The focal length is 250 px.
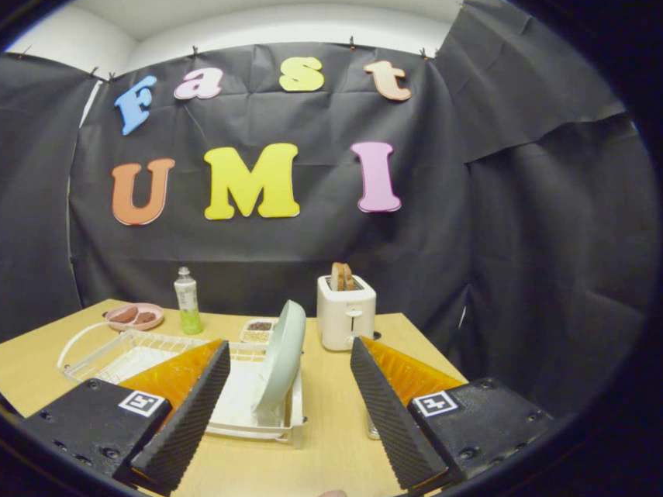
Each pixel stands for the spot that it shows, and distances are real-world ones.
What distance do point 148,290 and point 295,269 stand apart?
608 millimetres

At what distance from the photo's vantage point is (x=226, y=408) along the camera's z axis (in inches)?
11.00

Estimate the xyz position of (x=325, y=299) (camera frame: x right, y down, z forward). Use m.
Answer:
(-0.012, 0.132, 0.553)

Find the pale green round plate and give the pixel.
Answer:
[281, 360]

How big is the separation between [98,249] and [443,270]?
1446 mm

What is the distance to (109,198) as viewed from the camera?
711 mm

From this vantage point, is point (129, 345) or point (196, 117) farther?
point (196, 117)

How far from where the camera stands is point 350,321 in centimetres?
53.4

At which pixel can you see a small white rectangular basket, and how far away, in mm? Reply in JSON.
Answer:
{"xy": [259, 331], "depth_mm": 629}

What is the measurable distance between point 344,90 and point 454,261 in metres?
0.965

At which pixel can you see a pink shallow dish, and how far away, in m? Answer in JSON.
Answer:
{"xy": [134, 316], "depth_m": 0.579}

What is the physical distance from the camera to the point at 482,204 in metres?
0.861

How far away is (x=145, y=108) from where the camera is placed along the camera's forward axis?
69.1 centimetres

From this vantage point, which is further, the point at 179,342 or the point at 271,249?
the point at 271,249

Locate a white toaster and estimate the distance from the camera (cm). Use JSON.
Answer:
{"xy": [345, 312], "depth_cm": 53.5}

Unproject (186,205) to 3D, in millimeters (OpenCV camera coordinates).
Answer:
(-537, -184, 808)

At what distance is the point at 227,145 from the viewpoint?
82.1cm

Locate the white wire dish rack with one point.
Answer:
[132,349]

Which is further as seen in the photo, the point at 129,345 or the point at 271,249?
the point at 271,249

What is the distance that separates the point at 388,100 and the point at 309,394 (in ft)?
4.036

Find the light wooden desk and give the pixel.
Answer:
(326, 438)

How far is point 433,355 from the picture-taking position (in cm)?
49.0

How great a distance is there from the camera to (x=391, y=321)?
2.459 feet
